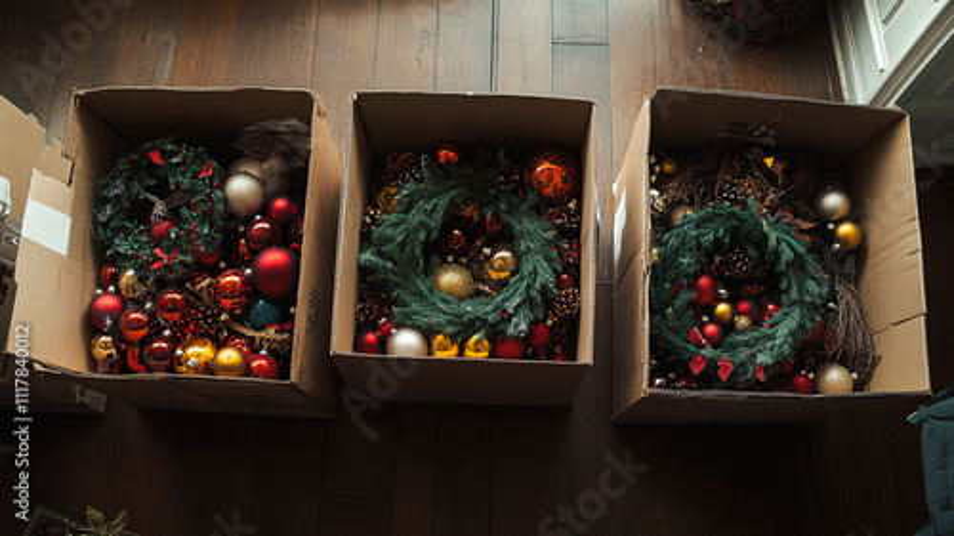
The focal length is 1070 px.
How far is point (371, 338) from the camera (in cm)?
167.9
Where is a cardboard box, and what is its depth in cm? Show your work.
Pixel: (876, 254)
Endpoints: (613, 403), (907, 124)
Span in pixels = √((907 - 613)² + (403 - 124)²) = 405 px
Actual span ≈ 63.4 cm
Distance = focal length · actual span / span in pixels = 1070 · 63.4 / 405 = 167.5 cm
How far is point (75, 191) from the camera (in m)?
1.671
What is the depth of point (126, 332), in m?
1.667
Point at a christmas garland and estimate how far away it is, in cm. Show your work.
Pixel: (424, 227)
Endpoints: (373, 229), (554, 285)
Span in pixels = √((554 - 373)² + (285 - 229)²) = 189 px
Actual span ≈ 29.8 cm
Distance = focal length · actual span / span in pixels = 1070 · 29.8 / 189 = 168.7 cm
